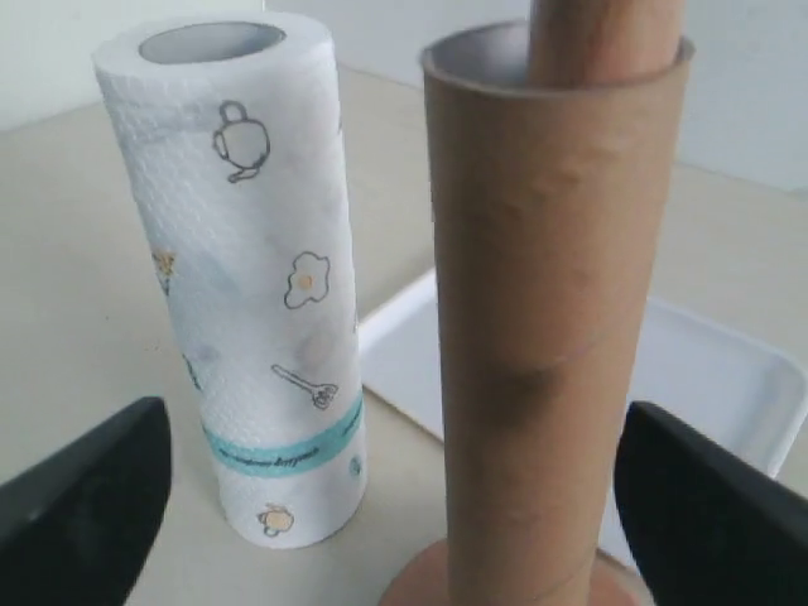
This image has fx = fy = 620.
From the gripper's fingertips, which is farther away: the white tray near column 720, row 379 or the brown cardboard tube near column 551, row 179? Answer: the white tray
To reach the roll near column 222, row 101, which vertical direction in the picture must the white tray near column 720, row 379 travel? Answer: up
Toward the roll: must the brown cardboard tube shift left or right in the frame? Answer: left
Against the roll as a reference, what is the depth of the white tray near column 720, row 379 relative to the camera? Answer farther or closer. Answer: farther
